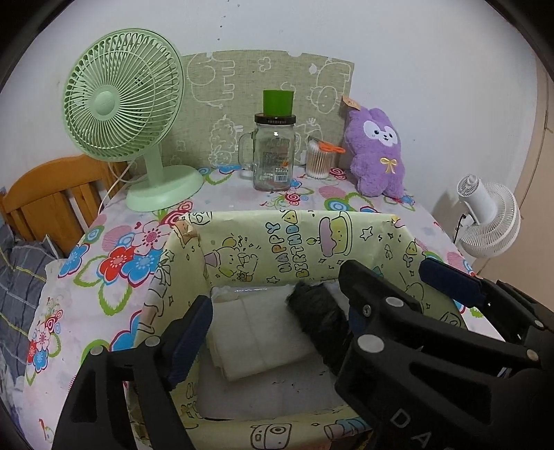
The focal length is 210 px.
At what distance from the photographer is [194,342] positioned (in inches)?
3.27

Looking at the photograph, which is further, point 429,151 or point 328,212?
point 429,151

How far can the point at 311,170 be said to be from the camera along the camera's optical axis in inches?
17.67

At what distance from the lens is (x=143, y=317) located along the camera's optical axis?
91 millimetres

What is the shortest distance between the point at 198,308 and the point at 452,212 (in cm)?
97.3

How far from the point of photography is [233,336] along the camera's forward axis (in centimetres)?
15.3

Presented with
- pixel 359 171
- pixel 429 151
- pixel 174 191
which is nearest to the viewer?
pixel 174 191

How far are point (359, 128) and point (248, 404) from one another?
0.491 metres

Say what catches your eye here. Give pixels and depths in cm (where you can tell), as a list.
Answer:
- wooden chair (45, 193)
- green desk fan (121, 103): 17.4 cm
- white fan (488, 215)
- yellow-green birthday-print box (311, 238): 18.1 cm
- purple plush rabbit (377, 152): 37.7 cm
- folded white cloth (256, 332): 15.7 cm

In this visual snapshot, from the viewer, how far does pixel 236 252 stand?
0.182 meters

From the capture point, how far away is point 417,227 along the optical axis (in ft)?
1.125

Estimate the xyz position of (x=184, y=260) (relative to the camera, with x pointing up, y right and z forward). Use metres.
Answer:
(-0.014, -0.071, 0.149)

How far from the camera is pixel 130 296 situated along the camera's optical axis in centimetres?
20.4

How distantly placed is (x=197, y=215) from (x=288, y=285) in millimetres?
110

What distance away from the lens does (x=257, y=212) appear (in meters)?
0.165

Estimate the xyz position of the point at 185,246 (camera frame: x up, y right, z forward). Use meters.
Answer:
(-0.004, -0.072, 0.151)

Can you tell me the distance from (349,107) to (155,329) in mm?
522

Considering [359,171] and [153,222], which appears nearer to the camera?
[153,222]
